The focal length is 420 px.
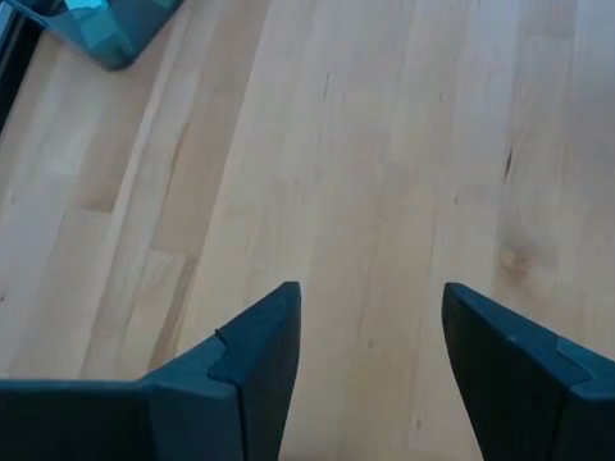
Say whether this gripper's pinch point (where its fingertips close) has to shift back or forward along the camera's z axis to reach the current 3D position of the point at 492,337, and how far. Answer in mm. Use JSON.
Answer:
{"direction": "back", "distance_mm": 34}

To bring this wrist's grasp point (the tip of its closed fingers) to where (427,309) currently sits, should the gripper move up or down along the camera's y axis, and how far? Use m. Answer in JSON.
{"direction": "down", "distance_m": 0.041}

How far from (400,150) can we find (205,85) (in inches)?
7.73

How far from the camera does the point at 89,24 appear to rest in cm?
38.0

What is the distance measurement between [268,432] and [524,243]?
298 millimetres

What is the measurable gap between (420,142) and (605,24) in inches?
7.92

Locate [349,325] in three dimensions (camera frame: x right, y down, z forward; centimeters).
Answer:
(3.3, 7.5, 32.2)

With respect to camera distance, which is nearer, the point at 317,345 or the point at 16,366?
the point at 317,345

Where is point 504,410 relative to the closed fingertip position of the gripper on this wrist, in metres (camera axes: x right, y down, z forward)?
(0.019, 0.012, -0.037)

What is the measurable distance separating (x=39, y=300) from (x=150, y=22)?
28.1cm

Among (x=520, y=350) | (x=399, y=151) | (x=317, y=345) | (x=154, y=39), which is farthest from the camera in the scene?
(x=154, y=39)

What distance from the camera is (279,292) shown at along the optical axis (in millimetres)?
102

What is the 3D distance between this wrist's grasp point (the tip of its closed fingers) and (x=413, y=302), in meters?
0.224

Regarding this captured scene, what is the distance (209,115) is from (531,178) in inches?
11.37

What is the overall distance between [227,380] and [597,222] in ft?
1.145

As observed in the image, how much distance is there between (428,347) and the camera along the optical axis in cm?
30.9

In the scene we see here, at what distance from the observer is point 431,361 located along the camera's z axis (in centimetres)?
30.6

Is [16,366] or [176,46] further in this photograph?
[176,46]

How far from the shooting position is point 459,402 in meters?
0.296

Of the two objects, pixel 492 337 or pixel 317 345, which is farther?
pixel 317 345

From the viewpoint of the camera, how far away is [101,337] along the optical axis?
0.352 m

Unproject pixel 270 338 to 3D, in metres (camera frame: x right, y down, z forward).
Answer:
(-0.007, 0.020, 0.078)

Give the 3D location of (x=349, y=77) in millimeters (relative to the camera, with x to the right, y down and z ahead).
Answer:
(39, -141, 380)

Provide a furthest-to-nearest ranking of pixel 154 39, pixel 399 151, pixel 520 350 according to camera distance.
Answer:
pixel 154 39 > pixel 399 151 > pixel 520 350

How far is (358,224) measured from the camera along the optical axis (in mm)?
342

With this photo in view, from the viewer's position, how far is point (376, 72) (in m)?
0.378

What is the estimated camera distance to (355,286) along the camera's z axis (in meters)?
0.330
